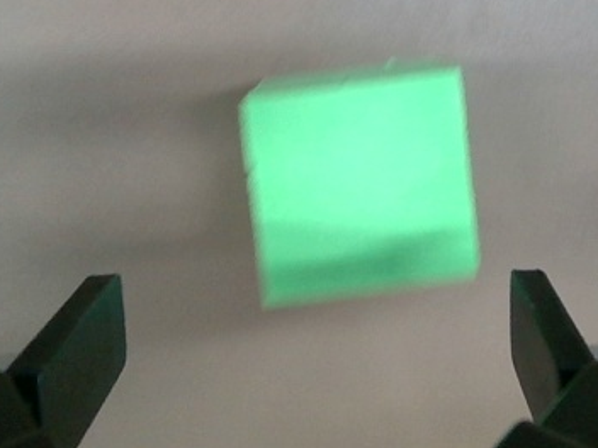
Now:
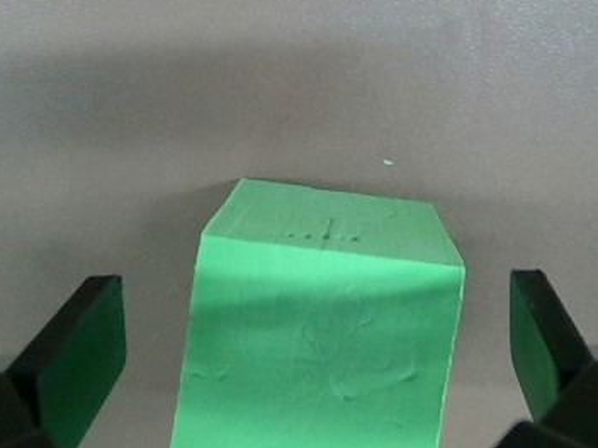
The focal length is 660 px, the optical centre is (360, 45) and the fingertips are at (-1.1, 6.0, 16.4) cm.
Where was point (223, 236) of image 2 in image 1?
[259, 101]
